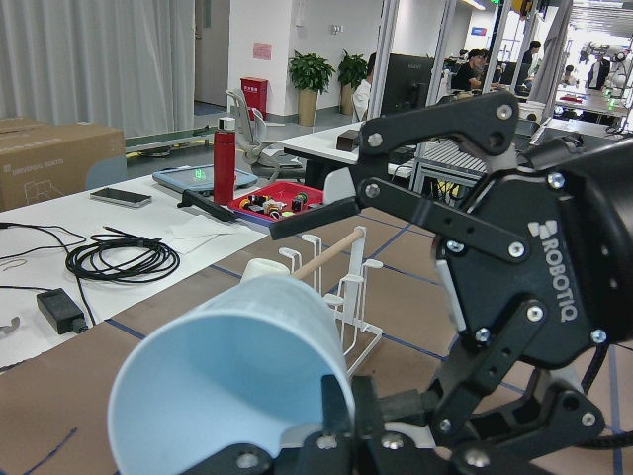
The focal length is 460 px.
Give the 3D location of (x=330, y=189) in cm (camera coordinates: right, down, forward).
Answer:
(0.5, -2.0, 18.5)

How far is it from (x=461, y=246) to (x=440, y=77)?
1.749m

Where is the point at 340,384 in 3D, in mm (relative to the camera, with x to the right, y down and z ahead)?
(7, 45, 141)

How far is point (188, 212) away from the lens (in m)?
1.322

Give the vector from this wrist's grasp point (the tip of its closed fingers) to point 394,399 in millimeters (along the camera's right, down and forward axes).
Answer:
(21, 13, 43)

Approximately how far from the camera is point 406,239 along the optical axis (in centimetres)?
113.2

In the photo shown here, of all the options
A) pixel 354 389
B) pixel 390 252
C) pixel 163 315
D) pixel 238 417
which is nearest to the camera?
pixel 354 389

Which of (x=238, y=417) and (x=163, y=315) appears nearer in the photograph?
(x=238, y=417)

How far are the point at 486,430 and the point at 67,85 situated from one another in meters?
4.056

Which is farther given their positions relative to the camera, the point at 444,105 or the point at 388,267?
the point at 388,267

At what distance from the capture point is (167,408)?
171mm

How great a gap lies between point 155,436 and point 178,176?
1435 millimetres

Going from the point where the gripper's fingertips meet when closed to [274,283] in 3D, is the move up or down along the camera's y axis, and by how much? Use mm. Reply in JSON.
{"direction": "up", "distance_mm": 39}

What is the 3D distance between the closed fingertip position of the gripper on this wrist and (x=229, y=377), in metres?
0.067

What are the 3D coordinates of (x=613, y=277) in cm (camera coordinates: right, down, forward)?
(10.4, 1.3, 16.1)

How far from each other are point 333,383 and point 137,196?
1348mm

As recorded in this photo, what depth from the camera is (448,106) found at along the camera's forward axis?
0.570ft

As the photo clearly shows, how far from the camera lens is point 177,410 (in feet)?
0.571

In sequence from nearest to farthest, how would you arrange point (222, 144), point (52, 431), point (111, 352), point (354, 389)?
point (354, 389), point (52, 431), point (111, 352), point (222, 144)

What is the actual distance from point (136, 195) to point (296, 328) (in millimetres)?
1354

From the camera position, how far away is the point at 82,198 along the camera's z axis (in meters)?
1.330

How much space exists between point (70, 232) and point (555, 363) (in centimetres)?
118.8

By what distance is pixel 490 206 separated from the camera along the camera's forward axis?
17.5cm

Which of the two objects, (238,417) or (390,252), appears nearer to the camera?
(238,417)

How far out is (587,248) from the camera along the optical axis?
166 mm

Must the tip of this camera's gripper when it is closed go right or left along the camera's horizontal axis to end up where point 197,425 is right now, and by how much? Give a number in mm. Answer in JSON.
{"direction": "left", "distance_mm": 60}

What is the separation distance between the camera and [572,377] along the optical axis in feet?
0.631
